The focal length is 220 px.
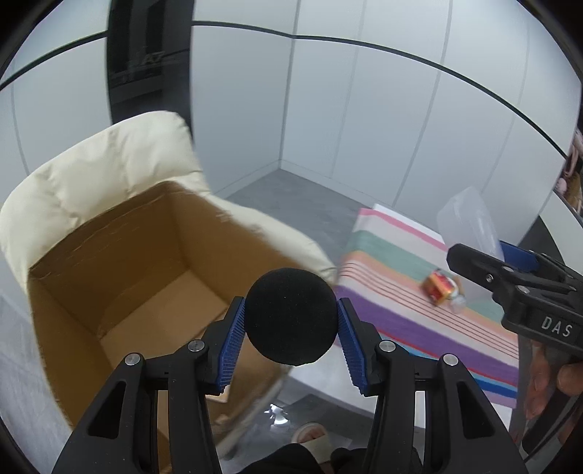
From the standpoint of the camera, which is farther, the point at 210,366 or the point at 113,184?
the point at 113,184

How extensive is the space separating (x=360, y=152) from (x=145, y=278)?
1.315m

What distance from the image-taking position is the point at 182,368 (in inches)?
2.39

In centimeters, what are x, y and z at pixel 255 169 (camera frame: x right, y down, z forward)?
(-23.7, -52.5, 145.4)

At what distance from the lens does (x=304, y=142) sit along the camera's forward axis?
4.727 feet

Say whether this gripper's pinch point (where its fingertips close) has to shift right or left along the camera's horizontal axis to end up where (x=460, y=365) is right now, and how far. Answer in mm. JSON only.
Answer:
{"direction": "right", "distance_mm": 62}

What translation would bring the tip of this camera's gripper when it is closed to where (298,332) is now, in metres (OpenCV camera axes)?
(0.005, 0.010, -0.020)

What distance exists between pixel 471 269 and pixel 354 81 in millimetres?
1334

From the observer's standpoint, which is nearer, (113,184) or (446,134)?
(113,184)

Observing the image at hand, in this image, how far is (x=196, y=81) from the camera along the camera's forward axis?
2.387 feet

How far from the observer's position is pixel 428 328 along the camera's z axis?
14.29 inches

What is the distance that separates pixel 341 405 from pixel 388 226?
460 mm

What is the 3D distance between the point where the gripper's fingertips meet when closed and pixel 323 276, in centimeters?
26.0

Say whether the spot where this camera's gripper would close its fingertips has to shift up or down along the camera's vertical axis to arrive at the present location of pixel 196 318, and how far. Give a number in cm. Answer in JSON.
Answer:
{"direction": "down", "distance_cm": 9.8}

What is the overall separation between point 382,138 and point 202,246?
121.5 cm

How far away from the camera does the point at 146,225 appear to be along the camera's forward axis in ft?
1.025

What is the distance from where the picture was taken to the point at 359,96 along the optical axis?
1.039 meters

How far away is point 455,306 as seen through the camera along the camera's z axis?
15.25 inches

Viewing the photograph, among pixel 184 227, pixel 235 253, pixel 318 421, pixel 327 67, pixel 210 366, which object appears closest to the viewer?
pixel 210 366

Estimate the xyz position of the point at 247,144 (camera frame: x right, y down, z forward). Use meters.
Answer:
(-0.258, -0.625, 1.255)

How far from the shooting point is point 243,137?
3.909ft

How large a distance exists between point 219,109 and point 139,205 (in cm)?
91.2

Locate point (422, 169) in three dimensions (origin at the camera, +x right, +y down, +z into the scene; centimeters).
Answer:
(76.7, -44.6, 107.9)

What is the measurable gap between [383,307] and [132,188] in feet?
1.916

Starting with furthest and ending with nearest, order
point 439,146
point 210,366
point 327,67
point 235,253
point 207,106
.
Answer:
point 327,67 > point 439,146 > point 207,106 > point 235,253 > point 210,366

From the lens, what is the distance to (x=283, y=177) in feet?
5.259

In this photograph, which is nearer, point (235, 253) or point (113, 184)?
point (235, 253)
